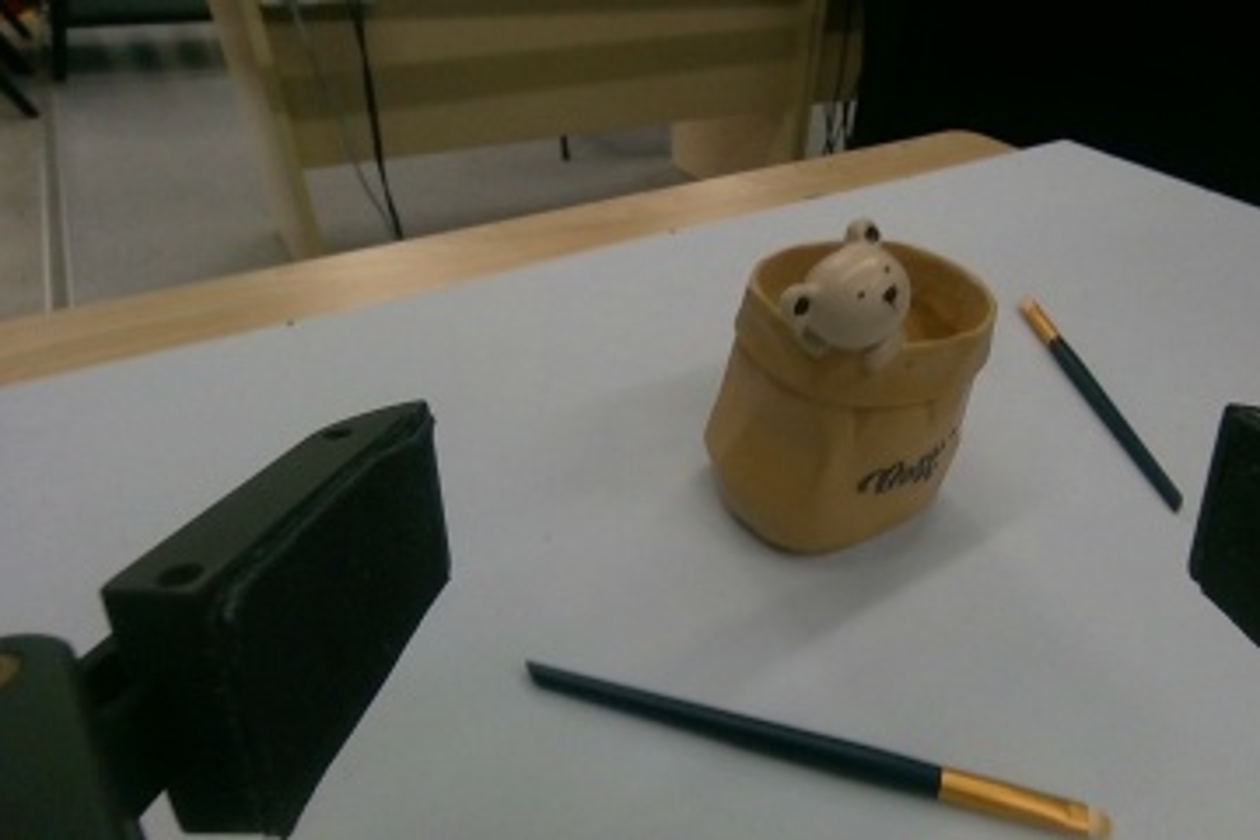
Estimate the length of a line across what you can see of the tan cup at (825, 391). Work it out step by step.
Actual size ≈ 7.4 cm
Endpoints: (731, 363), (958, 432)
Size in pixels = √((958 - 731)² + (432 - 363)²) = 237 px
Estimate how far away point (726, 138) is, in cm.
216.9
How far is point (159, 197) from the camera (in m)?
2.018
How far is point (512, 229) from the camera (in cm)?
46.4
